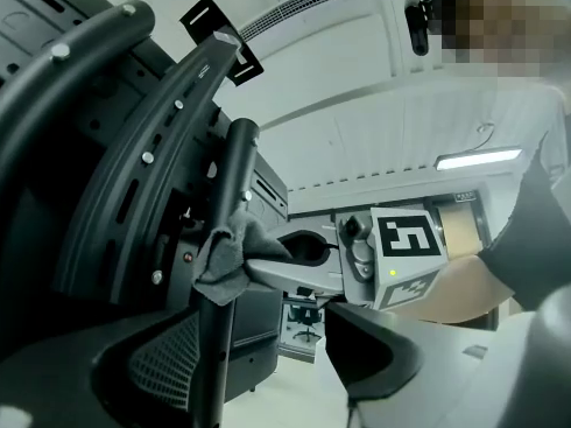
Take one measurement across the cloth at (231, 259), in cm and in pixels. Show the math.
Real size ~ 8.8 cm
Opposite edges: (197, 289), (266, 231)
Apparent size = sqrt((266 - 197)**2 + (289 - 231)**2) = 90 px
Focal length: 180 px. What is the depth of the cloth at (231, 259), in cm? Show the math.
Distance = focal length * real size / apparent size = 180 * 8.8 / 90 = 17.6 cm
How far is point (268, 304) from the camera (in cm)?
49.6
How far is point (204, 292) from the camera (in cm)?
15.9
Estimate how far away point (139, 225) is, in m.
0.14
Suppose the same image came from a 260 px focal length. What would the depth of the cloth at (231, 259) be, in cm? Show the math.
Distance = focal length * real size / apparent size = 260 * 8.8 / 90 = 25.4 cm
